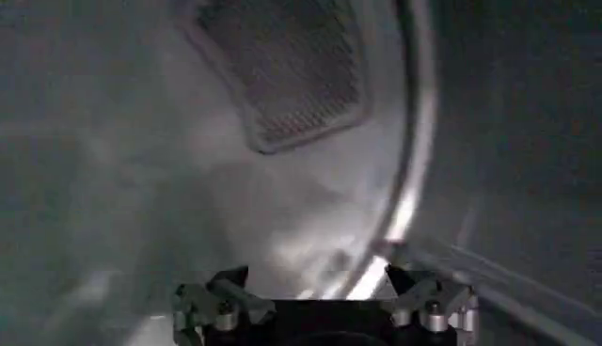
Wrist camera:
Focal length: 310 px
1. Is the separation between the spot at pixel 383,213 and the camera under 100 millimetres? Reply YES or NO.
NO
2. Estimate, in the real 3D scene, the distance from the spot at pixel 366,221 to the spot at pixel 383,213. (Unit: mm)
14 millimetres
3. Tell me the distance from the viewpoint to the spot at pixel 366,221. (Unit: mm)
242 millimetres
